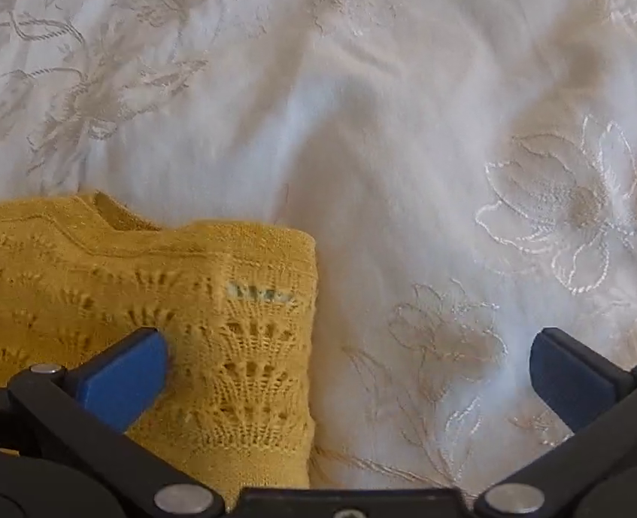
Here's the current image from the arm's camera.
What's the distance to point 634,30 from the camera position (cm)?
Somewhere near 18.3 cm.

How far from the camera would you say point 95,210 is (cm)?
Maybe 19.9 cm.

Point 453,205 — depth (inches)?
Roughly 6.7 in.

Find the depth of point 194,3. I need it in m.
Point 194,3 sits about 0.232 m away.

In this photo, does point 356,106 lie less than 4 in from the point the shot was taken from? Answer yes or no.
No.

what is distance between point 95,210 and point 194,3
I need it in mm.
It's about 107 mm.

